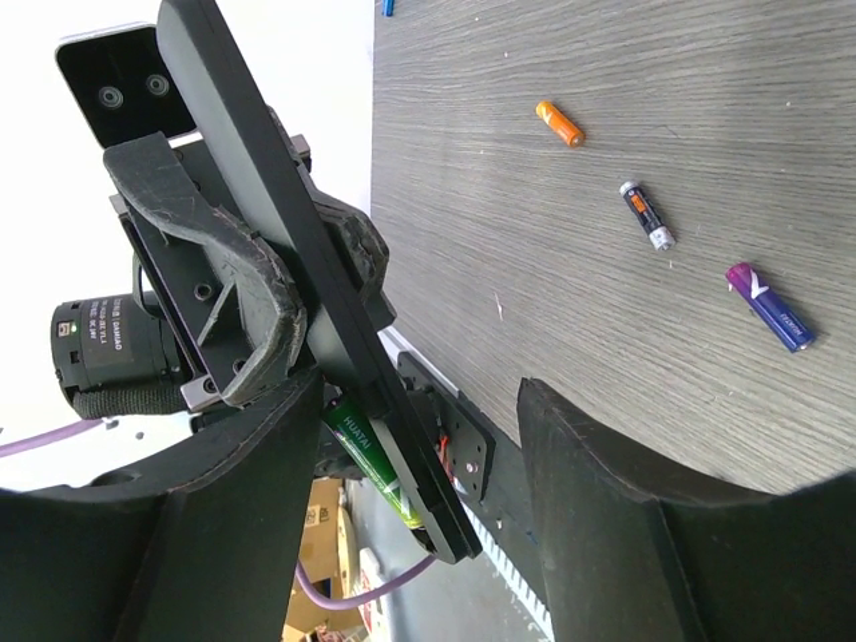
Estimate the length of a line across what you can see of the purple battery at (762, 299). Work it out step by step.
Real size ~ 4.4 cm
Edges: (732, 266), (806, 347)
Size in pixels = sqrt((806 - 732)**2 + (347 - 266)**2) = 110 px
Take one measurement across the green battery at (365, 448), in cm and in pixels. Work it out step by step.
Real size ~ 4.2 cm
Edges: (330, 400), (423, 525)
Size in pixels = sqrt((423 - 330)**2 + (525 - 400)**2) = 156 px
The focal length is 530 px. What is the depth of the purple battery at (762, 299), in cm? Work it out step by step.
Depth = focal length * real size / size in pixels = 530 * 4.4 / 110 = 21.2 cm
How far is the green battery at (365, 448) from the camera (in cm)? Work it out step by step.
Depth = focal length * real size / size in pixels = 530 * 4.2 / 156 = 14.3 cm
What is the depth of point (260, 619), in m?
0.094
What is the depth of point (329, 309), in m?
0.118
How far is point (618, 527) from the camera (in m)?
0.071
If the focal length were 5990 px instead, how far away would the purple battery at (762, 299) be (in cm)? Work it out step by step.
Depth = focal length * real size / size in pixels = 5990 * 4.4 / 110 = 239.6 cm
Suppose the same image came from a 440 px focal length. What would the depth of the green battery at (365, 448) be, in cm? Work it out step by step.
Depth = focal length * real size / size in pixels = 440 * 4.2 / 156 = 11.8 cm
